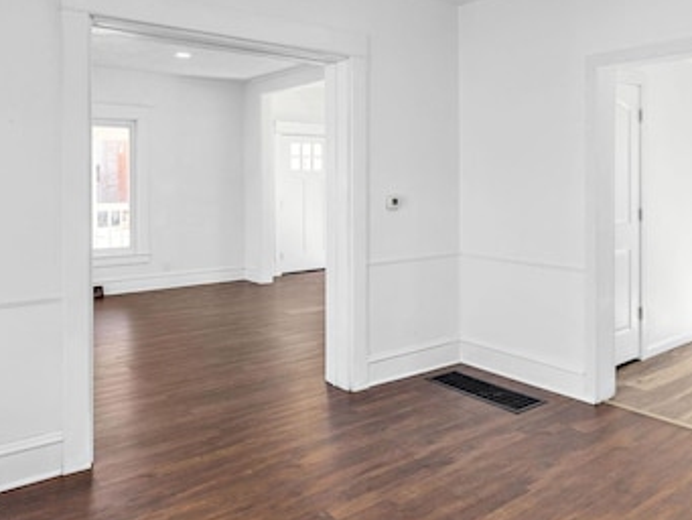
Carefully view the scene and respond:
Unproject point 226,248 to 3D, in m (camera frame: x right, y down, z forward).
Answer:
(-1.56, -0.18, 8.67)

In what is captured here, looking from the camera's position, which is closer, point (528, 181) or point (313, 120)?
point (528, 181)

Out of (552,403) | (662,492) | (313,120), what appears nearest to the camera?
(662,492)

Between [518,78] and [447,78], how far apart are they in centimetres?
58

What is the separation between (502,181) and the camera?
14.3 ft

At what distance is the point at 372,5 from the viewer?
4072 mm

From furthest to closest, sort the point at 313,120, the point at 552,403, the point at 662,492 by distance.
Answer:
1. the point at 313,120
2. the point at 552,403
3. the point at 662,492

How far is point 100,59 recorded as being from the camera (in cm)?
713

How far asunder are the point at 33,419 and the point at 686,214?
184 inches

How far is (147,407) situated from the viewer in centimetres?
408

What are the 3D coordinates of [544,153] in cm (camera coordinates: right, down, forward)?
(131, -70, 404)

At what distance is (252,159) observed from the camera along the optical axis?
8521mm

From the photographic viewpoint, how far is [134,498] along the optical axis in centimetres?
298

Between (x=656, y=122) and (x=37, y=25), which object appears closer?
(x=37, y=25)

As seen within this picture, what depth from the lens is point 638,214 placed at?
14.9 feet

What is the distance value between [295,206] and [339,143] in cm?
538

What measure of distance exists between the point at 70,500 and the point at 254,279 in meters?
5.76

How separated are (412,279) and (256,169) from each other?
4499 millimetres

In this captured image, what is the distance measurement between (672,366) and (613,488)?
2.04 m

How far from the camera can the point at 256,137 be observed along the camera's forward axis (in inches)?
330

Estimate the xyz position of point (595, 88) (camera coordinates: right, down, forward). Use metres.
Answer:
(1.52, -1.04, 3.69)

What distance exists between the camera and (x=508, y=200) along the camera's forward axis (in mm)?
4338
